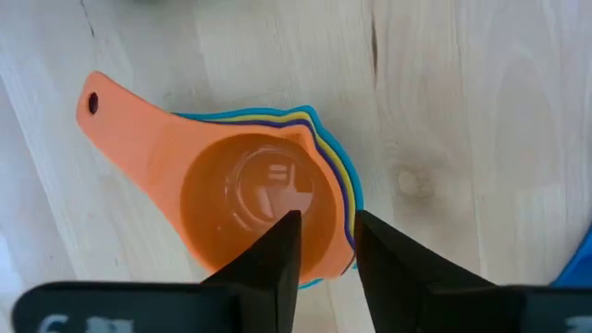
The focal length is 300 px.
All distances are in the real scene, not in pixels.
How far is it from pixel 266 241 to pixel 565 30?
0.607ft

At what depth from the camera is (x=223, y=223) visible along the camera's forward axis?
145 millimetres

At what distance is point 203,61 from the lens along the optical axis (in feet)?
0.585

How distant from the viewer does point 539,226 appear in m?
0.173

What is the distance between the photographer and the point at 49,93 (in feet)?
0.642

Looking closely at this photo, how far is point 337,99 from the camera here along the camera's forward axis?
0.173 meters

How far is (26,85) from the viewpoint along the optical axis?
19.7 centimetres

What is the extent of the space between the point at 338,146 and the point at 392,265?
0.369 feet

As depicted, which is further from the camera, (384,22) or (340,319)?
(340,319)

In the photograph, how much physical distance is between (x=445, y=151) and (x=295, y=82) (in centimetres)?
9.5

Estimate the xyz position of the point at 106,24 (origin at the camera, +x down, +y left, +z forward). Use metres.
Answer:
(-0.089, 0.117, 0.181)

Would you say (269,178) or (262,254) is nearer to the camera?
(262,254)

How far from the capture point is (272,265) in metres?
0.065

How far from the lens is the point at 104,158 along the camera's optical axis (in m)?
0.200

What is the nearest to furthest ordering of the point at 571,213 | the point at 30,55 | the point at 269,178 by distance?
1. the point at 269,178
2. the point at 571,213
3. the point at 30,55

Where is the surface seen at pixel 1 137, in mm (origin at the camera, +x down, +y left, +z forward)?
(-23, 207, 207)

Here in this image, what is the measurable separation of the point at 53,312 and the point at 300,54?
0.161 meters

